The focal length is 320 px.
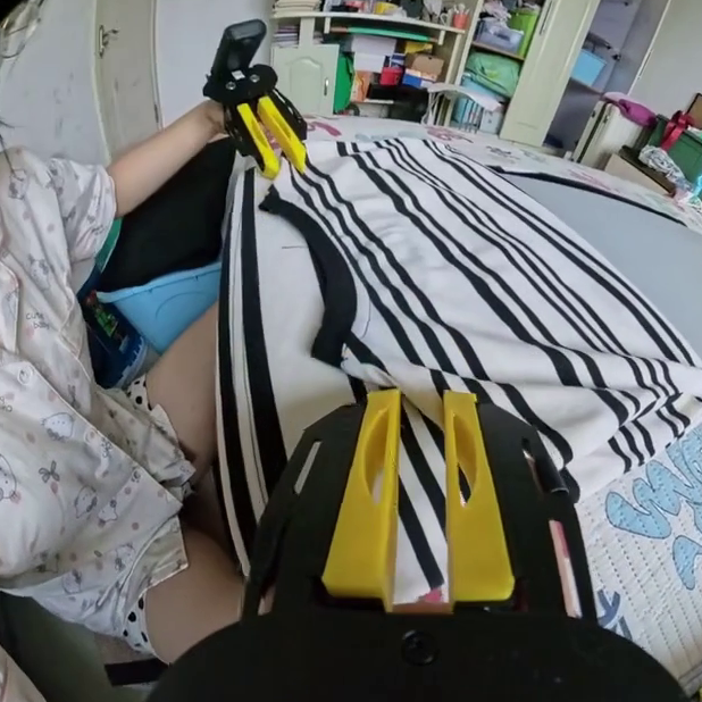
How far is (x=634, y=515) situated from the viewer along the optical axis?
0.610 ft

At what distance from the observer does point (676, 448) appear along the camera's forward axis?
0.721 feet

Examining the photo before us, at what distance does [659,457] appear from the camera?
215 mm

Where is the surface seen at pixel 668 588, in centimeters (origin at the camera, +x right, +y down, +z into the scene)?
(27.8, 20.5, 13.3)

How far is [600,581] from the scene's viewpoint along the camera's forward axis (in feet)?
0.518

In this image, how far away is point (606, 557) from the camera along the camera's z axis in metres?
0.171

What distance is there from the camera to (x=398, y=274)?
1.048 ft

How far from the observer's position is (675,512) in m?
0.176

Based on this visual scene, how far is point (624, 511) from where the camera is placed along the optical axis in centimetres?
18.9

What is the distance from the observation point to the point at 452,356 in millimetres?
258
